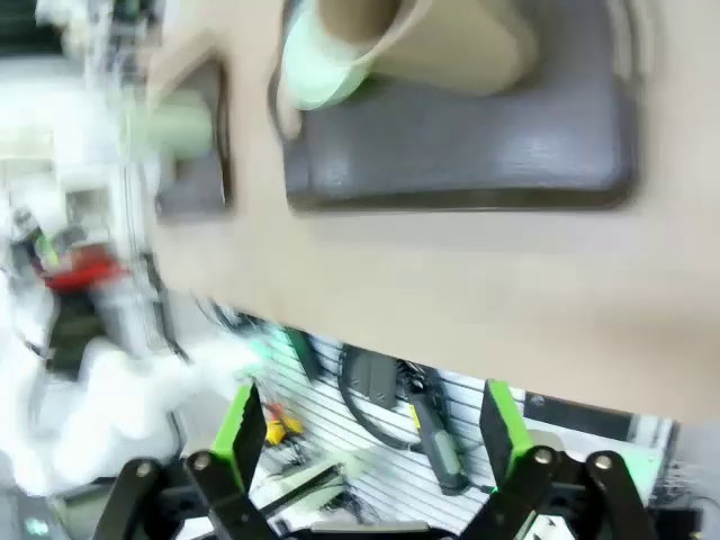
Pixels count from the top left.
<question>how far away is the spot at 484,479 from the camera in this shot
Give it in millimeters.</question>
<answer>Maybe 560 millimeters.</answer>
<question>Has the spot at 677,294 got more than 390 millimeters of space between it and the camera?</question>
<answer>No</answer>
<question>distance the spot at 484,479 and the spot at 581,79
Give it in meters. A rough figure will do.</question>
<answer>The distance is about 0.55 meters.</answer>
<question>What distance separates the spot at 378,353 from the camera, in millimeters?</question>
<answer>Depth: 656 millimeters.</answer>
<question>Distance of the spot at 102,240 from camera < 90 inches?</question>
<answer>No</answer>
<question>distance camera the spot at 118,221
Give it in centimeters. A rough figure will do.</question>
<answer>It's roughly 357 centimeters from the lens.</answer>
